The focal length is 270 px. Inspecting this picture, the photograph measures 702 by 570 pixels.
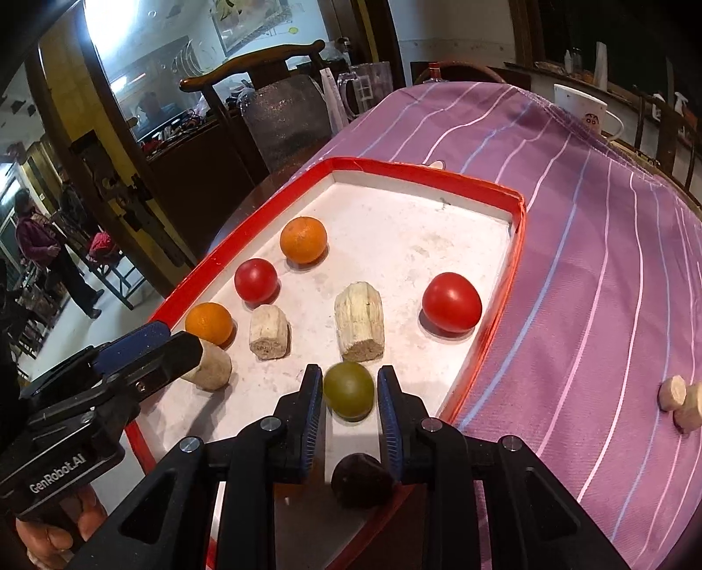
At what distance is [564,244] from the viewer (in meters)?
0.159

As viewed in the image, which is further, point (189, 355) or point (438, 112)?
point (438, 112)

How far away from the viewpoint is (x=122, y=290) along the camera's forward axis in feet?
5.077

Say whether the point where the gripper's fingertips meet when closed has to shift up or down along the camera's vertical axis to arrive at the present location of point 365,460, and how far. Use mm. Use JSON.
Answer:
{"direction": "down", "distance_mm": 28}

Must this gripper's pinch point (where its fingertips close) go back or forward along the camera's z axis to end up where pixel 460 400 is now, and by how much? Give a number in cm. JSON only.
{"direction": "back", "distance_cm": 3.2}

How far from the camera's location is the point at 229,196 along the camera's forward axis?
99.1cm

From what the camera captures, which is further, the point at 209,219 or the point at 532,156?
the point at 209,219

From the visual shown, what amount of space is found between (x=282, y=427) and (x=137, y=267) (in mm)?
1285

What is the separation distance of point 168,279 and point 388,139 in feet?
3.902

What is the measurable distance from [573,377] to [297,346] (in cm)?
16.7

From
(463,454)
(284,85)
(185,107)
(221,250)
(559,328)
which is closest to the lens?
(463,454)

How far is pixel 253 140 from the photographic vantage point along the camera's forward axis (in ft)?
1.776

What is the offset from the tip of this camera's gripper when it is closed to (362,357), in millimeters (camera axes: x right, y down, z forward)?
(7, -7, 11)

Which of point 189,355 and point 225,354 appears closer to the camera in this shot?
point 189,355

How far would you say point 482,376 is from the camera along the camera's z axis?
12.4 cm

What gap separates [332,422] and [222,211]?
1.126 meters

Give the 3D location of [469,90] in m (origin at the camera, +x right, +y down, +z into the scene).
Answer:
(0.184, -0.318, 0.281)

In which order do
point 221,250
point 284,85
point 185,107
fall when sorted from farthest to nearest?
point 185,107 → point 284,85 → point 221,250

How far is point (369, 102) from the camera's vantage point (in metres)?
0.433

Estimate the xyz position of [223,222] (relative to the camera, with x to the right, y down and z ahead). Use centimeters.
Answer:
(-54.3, -34.7, 105.2)

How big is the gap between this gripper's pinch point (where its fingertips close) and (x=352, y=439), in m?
0.033

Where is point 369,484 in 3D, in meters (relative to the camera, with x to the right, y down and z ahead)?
(0.009, 0.072, 0.088)

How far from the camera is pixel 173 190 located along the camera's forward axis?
83.8 cm

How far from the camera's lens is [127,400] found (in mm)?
74

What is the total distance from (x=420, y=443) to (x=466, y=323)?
0.076m

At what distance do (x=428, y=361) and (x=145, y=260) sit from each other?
4.135 feet

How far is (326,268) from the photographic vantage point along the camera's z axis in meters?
0.196
